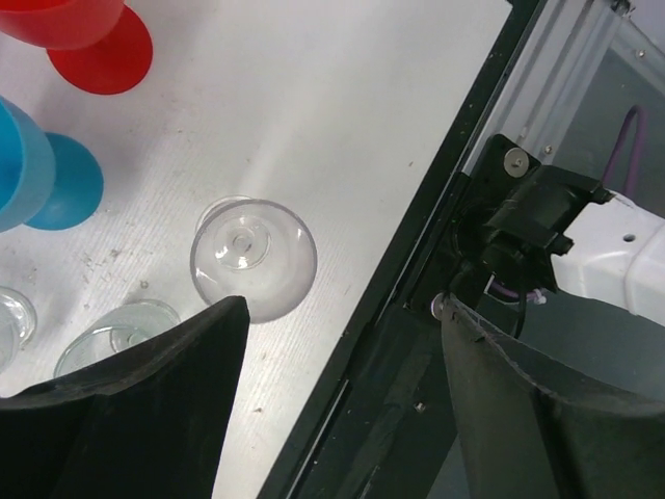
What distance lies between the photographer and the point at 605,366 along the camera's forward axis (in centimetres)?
51.5

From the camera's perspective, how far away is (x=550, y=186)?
0.318 meters

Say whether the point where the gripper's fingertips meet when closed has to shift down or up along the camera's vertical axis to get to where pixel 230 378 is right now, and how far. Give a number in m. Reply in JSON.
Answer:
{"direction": "down", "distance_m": 0.019}

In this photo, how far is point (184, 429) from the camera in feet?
0.328

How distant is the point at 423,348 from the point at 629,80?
1.246ft

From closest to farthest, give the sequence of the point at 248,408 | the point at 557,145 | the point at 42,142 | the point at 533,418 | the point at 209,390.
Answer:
the point at 533,418 < the point at 209,390 < the point at 42,142 < the point at 248,408 < the point at 557,145

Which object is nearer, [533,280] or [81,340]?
[81,340]

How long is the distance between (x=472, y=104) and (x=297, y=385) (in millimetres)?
322

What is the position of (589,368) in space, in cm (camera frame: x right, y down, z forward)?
(30.4, 14.1, 50.9)

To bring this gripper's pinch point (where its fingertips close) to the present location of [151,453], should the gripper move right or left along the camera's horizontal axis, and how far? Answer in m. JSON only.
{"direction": "left", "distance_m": 0.037}

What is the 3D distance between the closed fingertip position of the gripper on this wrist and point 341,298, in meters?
0.277

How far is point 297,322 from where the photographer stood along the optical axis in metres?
0.416

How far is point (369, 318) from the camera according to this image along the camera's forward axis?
0.435m

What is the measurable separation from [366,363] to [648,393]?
1.267 ft

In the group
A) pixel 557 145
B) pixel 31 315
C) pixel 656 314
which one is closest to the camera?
pixel 656 314

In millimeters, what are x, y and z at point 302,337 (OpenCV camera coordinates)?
(-27, 81, 419)

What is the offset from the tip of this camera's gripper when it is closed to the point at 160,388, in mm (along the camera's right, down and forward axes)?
(-37, 8, -61)

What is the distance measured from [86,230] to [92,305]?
61 millimetres

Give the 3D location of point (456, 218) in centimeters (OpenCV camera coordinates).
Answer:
(12.2, -3.0, 43.5)

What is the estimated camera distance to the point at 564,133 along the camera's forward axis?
1.541 feet

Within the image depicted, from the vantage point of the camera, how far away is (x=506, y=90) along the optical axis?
451 mm

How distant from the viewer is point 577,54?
18.30 inches

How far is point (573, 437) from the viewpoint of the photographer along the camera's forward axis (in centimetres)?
5.6

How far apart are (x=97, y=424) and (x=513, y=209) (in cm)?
31.2

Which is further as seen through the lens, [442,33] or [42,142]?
[442,33]

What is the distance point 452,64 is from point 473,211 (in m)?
0.144

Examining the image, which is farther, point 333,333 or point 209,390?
point 333,333
